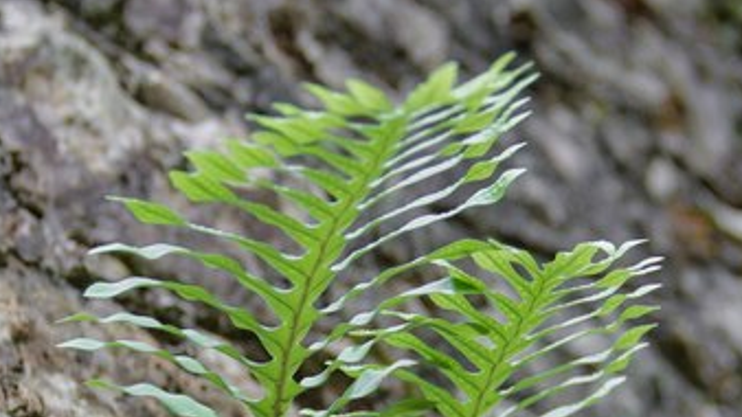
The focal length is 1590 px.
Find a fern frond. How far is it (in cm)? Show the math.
Pixel: (315, 244)
Edges: (165, 407), (503, 60)
Size in the image = sqrt((503 - 165)^2 + (407 - 60)^2) = 484 px
Actual size ≈ 19.0 cm
Distance from the camera = focal length * actual size / size in the image = 1590 * 19.0 / 484 = 62.4 cm
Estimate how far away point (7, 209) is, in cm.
79.0
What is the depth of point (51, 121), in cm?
84.2
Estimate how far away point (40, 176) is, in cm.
81.9
